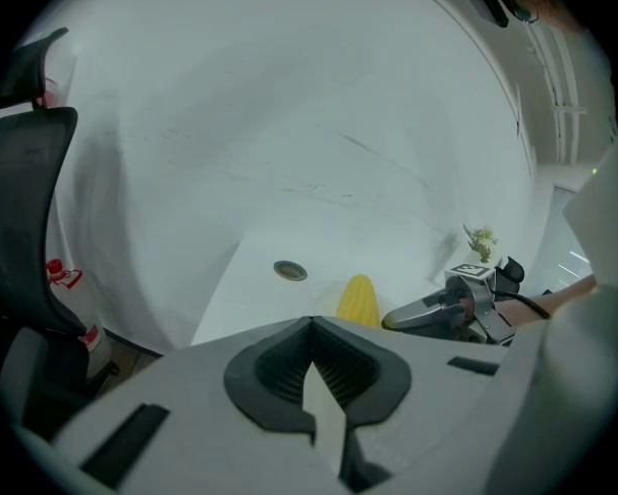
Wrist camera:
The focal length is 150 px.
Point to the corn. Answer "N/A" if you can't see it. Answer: (357, 299)
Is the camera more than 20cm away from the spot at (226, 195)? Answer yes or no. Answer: Yes
